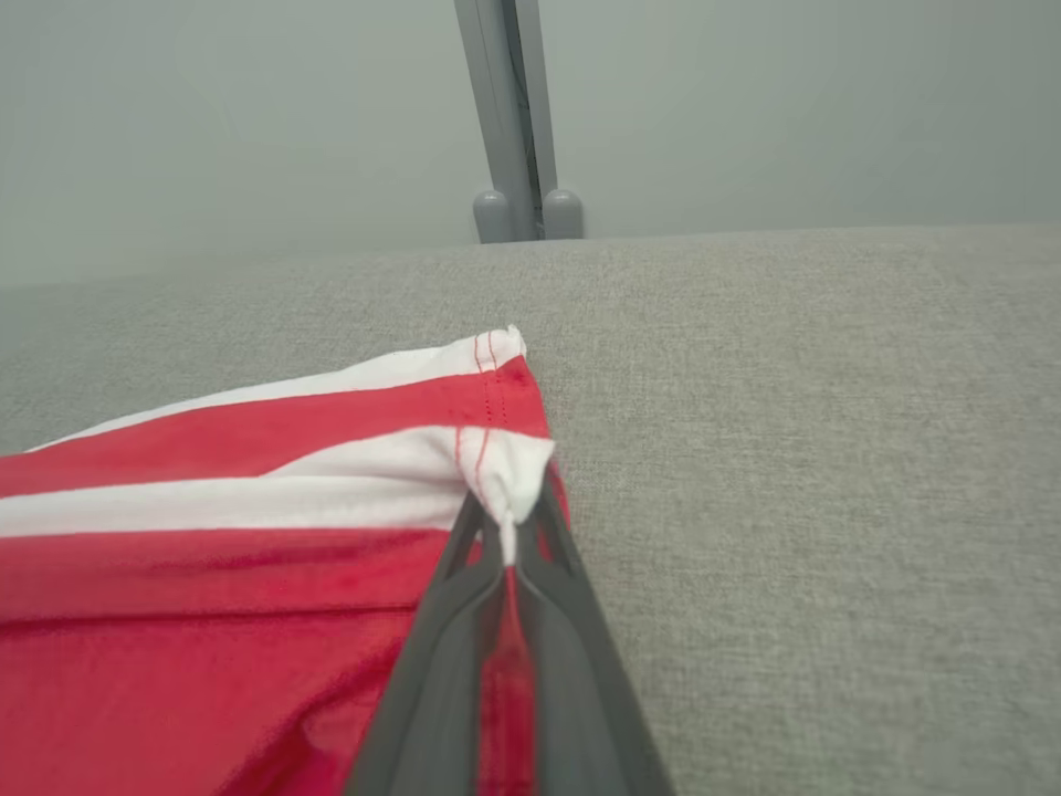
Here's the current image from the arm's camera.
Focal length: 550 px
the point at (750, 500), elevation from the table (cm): 0.0
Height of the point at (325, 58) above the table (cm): 3.6
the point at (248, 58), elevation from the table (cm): 4.7
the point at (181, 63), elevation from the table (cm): 5.4
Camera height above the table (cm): 12.6
